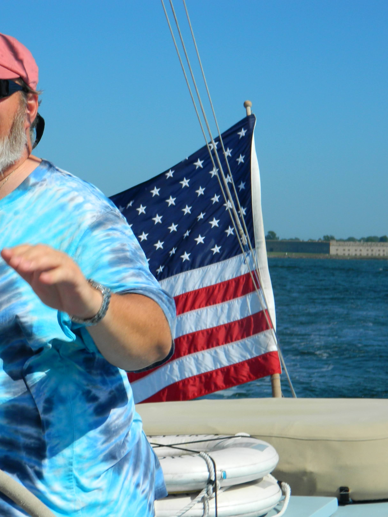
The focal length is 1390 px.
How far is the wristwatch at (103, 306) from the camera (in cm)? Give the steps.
Edges: (101, 284), (83, 325)
Physical size ≈ 7.7 cm
Size in the image = √((101 - 83)² + (325 - 284)²) = 45 px
Distance from the camera = focal length × physical size / size in the image = 1390 × 7.7 / 45 = 237.8 cm
